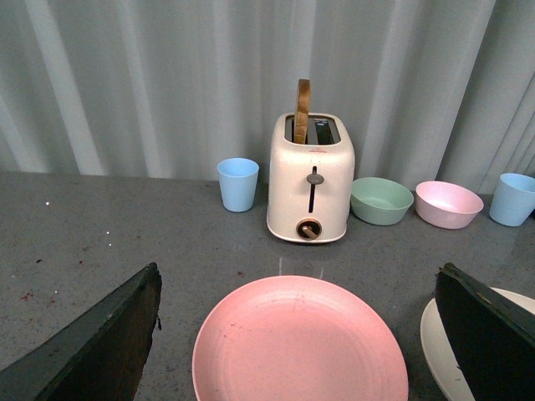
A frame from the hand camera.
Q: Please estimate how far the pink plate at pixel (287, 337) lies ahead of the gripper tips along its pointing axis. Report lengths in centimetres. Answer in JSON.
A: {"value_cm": 19.6}
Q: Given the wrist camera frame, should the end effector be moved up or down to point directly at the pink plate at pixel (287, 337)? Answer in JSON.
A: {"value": "down"}
